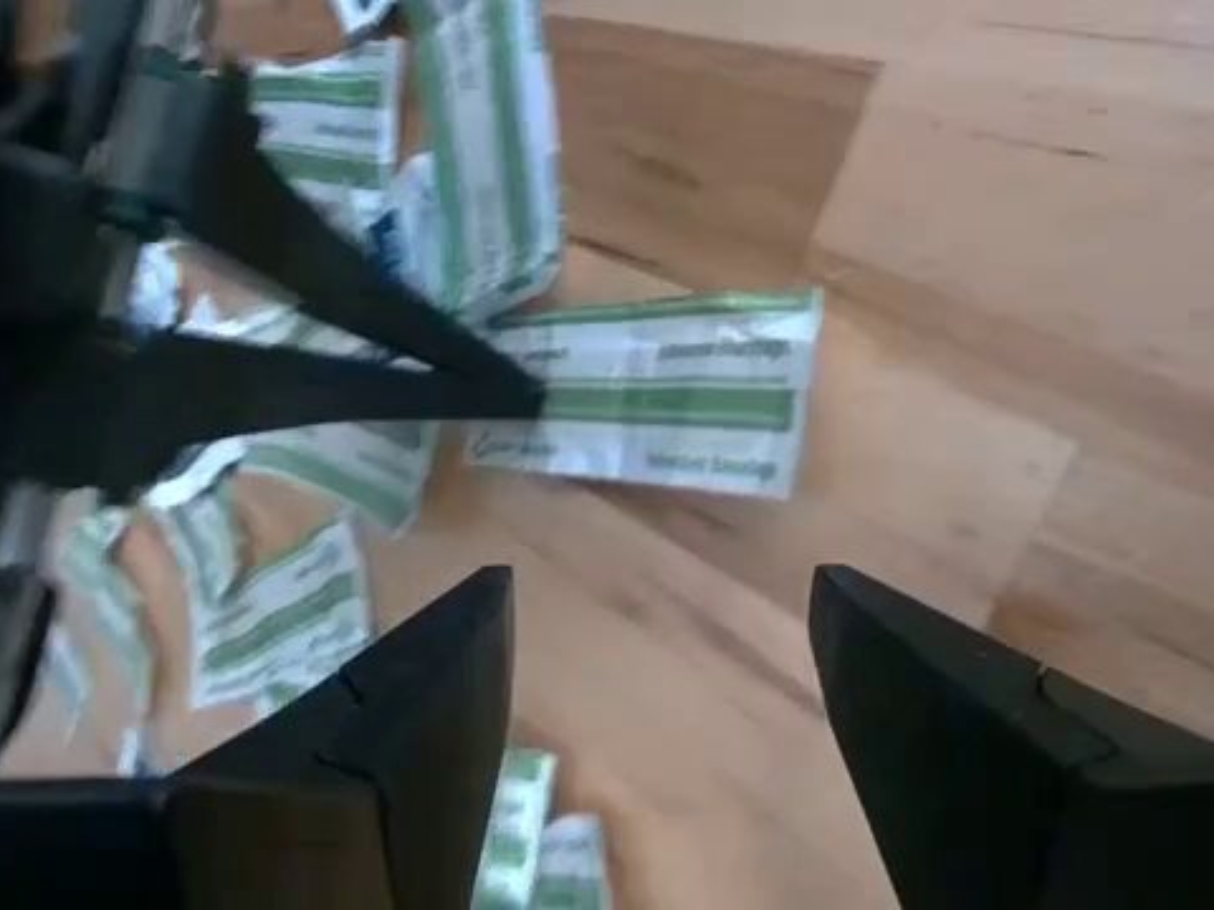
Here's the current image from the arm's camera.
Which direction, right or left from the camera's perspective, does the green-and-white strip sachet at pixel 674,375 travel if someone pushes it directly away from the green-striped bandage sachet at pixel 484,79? right
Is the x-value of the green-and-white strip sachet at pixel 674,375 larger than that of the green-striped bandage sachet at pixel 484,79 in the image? yes
